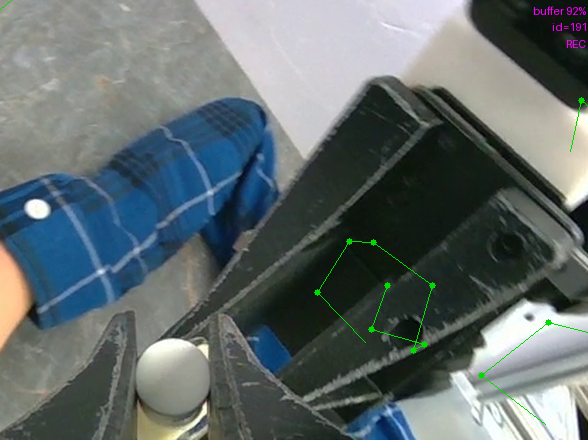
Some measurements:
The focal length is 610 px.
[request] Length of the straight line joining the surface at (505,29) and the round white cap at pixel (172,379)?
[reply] roughly 127 mm
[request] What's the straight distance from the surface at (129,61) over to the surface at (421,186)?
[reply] roughly 441 mm
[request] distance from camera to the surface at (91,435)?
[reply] roughly 75 mm
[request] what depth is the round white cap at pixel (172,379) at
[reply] roughly 99 mm
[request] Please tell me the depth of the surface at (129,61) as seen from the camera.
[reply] roughly 558 mm
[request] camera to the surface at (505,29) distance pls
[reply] roughly 170 mm
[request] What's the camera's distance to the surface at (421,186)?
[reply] roughly 183 mm
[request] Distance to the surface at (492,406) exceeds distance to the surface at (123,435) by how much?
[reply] roughly 806 mm
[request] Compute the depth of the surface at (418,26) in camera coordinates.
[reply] roughly 713 mm
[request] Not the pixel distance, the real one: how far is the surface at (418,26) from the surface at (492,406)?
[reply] roughly 516 mm
